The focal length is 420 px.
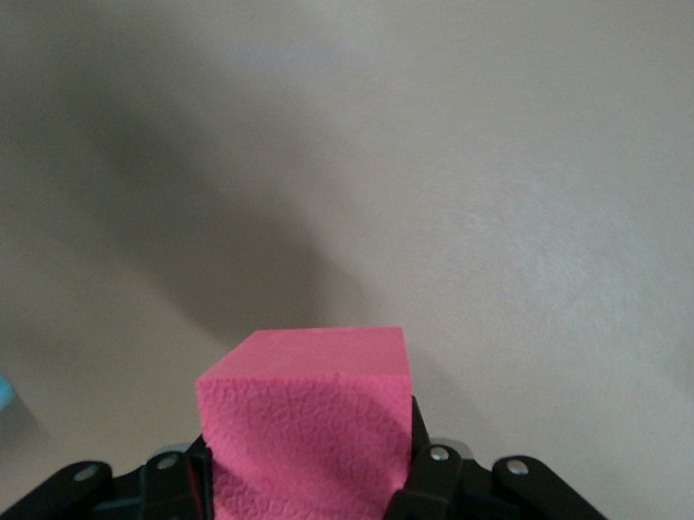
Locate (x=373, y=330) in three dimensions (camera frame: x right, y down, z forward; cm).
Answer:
(1.0, 2.8, 17.1)

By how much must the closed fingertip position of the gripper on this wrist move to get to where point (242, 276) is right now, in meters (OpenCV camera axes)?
(-0.052, -0.051, 0.082)

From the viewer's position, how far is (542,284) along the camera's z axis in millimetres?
234

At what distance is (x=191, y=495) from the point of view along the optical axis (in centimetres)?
9.2

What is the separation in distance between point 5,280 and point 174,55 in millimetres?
174

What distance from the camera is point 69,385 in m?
0.270

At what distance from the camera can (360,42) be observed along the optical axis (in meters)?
0.218

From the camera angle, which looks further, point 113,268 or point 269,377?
point 113,268

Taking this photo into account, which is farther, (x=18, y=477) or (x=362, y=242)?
(x=18, y=477)

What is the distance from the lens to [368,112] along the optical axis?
0.736ft

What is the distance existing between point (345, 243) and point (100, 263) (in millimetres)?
150

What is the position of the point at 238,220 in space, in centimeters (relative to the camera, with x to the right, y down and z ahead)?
(-6.4, -2.4, 24.0)

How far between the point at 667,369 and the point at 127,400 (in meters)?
0.327

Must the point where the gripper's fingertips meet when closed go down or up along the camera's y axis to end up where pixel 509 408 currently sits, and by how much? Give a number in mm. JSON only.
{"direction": "down", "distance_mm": 28}

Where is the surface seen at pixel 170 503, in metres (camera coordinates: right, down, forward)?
(-0.038, 0.052, 0.089)

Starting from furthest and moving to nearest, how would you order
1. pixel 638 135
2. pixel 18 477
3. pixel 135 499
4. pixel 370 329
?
pixel 18 477, pixel 638 135, pixel 370 329, pixel 135 499

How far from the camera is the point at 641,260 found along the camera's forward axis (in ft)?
0.744

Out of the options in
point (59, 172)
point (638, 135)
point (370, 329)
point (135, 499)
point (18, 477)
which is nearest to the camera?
point (135, 499)

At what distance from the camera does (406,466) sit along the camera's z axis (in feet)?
0.385

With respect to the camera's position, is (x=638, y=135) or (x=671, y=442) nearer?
(x=638, y=135)

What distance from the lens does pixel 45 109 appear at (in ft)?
0.783

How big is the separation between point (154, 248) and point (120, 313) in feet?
0.158

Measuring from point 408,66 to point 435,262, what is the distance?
10.6cm

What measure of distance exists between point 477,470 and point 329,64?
20.0 centimetres

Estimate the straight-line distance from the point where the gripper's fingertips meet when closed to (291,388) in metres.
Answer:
0.056

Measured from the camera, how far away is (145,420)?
0.270 metres

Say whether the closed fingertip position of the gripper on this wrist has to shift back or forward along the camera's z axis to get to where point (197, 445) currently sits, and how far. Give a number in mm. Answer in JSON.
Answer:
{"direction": "back", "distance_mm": 43}
